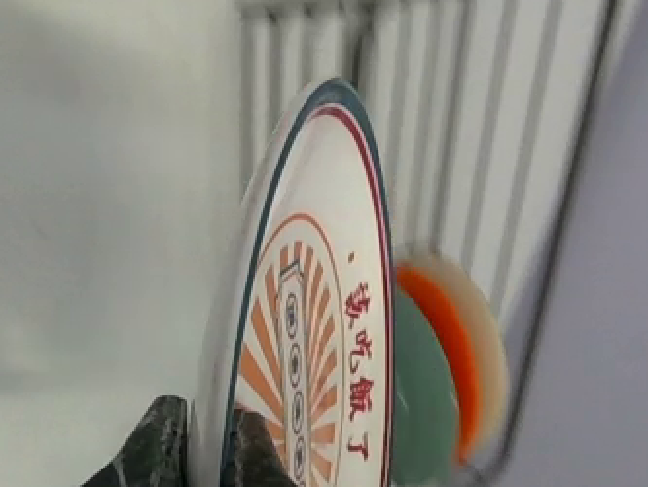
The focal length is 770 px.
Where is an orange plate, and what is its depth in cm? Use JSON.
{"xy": [421, 289], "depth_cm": 51.6}
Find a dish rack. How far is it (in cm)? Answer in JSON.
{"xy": [471, 67], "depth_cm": 57.8}
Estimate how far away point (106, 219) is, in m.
0.399
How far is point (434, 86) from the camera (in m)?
0.554
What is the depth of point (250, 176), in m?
0.459
